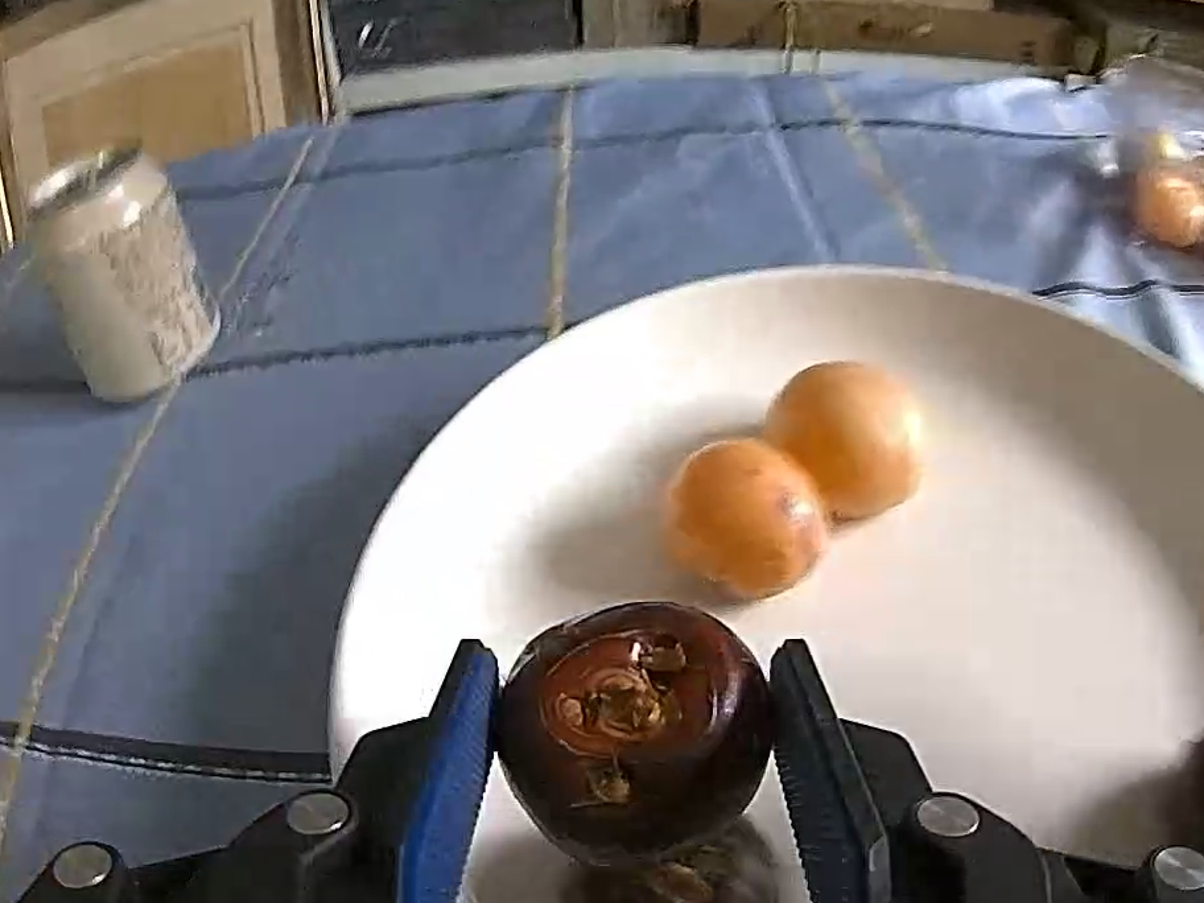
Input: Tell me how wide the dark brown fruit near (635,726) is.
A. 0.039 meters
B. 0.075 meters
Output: A. 0.039 meters
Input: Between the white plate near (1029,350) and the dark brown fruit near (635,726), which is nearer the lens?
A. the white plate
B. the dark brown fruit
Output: B. the dark brown fruit
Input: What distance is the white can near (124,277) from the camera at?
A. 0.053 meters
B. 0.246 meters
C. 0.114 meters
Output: B. 0.246 meters
